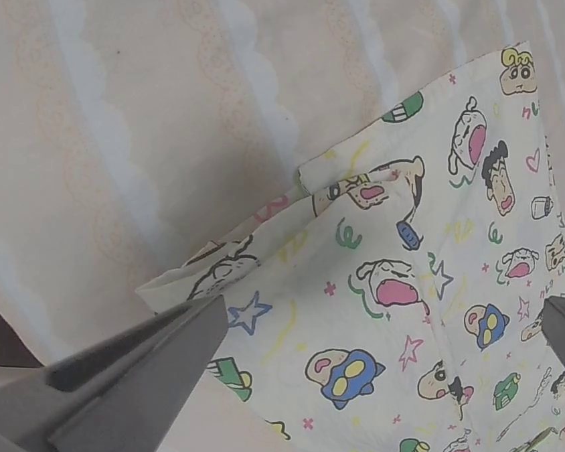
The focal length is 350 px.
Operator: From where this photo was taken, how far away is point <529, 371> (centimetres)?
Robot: That's 32.6 cm.
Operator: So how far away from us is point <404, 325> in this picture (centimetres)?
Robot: The camera is 22.6 cm from point <404, 325>.
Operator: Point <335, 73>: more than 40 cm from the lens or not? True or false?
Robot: False
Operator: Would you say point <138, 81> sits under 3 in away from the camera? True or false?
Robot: False
